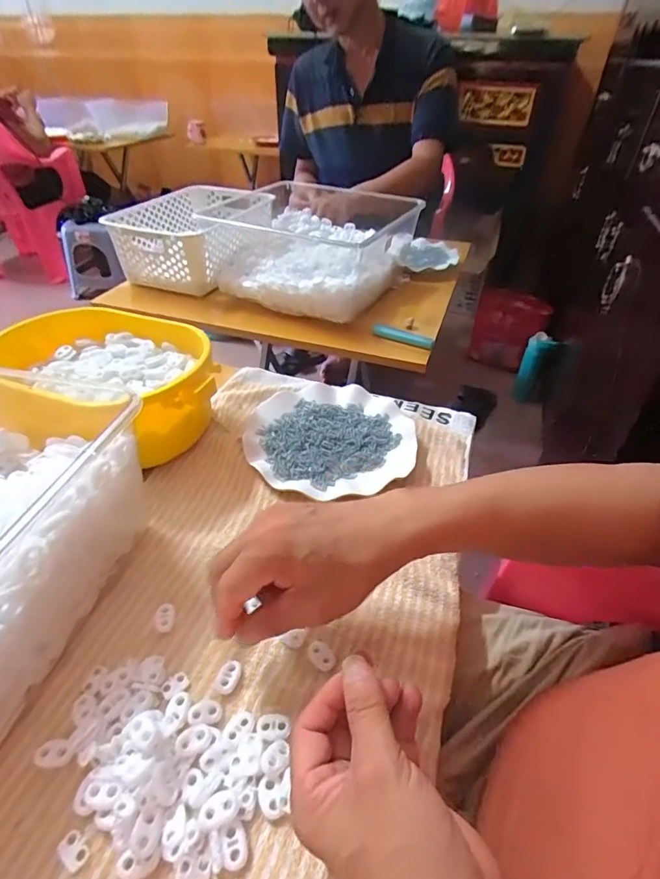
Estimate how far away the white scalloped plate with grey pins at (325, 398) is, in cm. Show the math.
Endpoints: (242, 442), (417, 442)
Real span ~ 19.3 cm
Span in the image = 417 - 242 = 175 px
Focal length ~ 460 px
Depth = focal length * real span / span in the image = 460 * 19.3 / 175 = 50.7 cm
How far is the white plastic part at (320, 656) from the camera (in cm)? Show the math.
Endpoints: (310, 643), (332, 669)
Real span ~ 2.5 cm
Span in the image = sqrt((332 - 310)**2 + (669 - 643)**2) = 34 px
Depth = focal length * real span / span in the image = 460 * 2.5 / 34 = 33.8 cm
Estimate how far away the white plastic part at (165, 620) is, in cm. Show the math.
Endpoints: (164, 603), (164, 633)
Real span ~ 2.4 cm
Span in the image = 633 - 603 = 30 px
Depth = focal length * real span / span in the image = 460 * 2.4 / 30 = 36.8 cm
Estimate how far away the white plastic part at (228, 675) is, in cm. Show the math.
Endpoints: (236, 660), (220, 695)
Real span ~ 2.7 cm
Span in the image = sqrt((236 - 220)**2 + (695 - 660)**2) = 38 px
Depth = focal length * real span / span in the image = 460 * 2.7 / 38 = 32.7 cm
